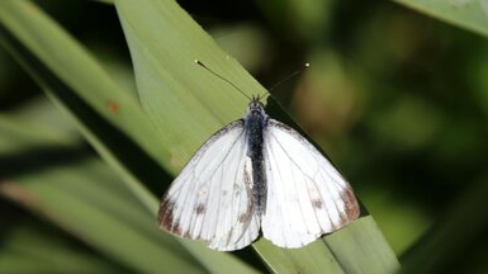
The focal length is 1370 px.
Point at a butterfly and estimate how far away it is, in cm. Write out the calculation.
Location: (256, 188)
Opposite edges: (165, 193), (347, 183)
Apparent span = sqrt((347 - 165)^2 + (193 - 183)^2) = 182 px
Real span ≈ 3.7 cm
Distance = focal length * real span / apparent span = 1370 * 3.7 / 182 = 27.9 cm
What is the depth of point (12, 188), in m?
0.338
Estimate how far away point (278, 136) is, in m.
0.288
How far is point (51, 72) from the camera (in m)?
0.275
